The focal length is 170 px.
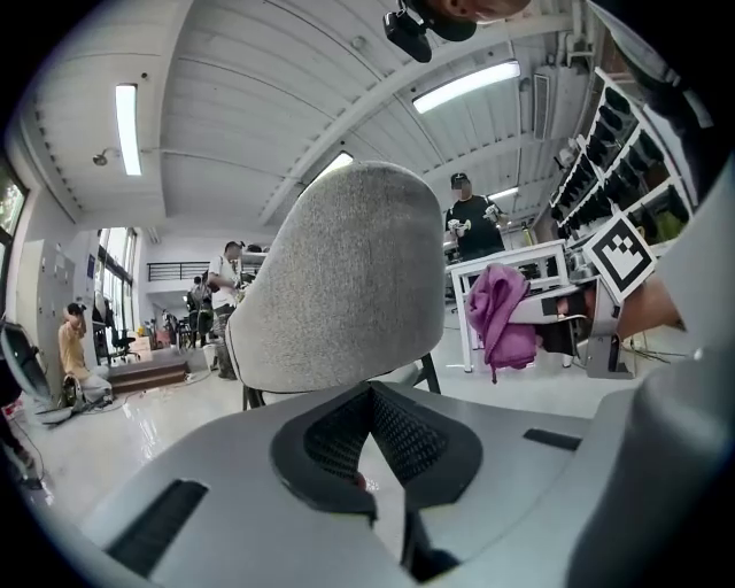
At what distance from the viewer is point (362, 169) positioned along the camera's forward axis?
174 mm

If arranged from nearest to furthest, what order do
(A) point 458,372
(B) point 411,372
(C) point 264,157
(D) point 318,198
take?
(D) point 318,198 → (B) point 411,372 → (A) point 458,372 → (C) point 264,157

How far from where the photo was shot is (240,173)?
2.031m

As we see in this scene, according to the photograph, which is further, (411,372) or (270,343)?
(411,372)

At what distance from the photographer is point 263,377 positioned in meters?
0.198

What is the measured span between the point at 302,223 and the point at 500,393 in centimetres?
133.6

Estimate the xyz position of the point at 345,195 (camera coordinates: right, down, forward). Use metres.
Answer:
(-0.024, -0.109, 0.173)

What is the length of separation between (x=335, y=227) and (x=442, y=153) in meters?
3.577

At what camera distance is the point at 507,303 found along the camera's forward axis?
0.575 feet

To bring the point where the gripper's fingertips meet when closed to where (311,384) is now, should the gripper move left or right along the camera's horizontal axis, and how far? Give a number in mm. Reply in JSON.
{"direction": "left", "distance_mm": 74}

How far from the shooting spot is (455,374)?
1.259 metres

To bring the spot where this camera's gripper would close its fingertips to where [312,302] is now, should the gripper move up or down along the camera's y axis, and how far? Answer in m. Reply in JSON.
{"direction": "up", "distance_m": 0.046}

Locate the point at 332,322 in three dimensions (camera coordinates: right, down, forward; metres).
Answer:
(-0.038, 0.028, 0.184)

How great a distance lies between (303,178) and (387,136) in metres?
1.550

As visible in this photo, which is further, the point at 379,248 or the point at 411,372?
the point at 411,372

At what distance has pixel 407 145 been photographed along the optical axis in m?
2.210

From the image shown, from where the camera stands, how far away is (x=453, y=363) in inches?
57.93

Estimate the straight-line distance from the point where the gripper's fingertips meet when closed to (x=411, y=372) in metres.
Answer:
0.376

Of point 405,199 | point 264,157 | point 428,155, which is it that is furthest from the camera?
point 428,155

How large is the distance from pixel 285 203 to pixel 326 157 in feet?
4.693

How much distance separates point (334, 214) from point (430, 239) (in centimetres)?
13.7

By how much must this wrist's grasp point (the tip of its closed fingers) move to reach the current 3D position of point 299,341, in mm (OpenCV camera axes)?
(-84, -2, 74)

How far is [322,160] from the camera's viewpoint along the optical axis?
2.272m

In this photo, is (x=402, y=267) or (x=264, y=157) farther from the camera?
(x=264, y=157)

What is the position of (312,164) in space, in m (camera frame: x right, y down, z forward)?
(-0.873, -2.113, 2.333)

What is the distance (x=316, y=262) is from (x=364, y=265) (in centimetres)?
5.1

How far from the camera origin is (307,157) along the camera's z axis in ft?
6.665
